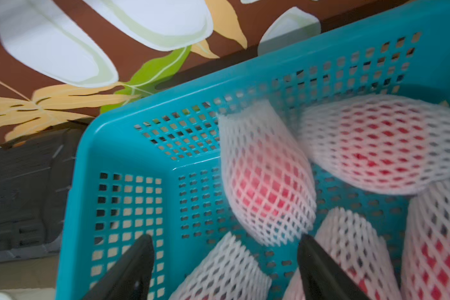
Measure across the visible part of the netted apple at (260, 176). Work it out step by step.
Actual size ≈ 7.6 cm
Opposite edges: (224, 190), (307, 159)
Size in the image = sqrt((307 - 224)^2 + (190 - 159)^2) = 89 px
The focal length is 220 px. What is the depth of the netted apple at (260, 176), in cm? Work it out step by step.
Distance = focal length * actual size / size in the image = 220 * 7.6 / 89 = 18.8 cm
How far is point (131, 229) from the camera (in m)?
0.212
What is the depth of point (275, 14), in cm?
18.9
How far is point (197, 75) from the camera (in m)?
0.250
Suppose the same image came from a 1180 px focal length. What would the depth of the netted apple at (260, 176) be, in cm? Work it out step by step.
Distance = focal length * actual size / size in the image = 1180 * 7.6 / 89 = 100.8 cm
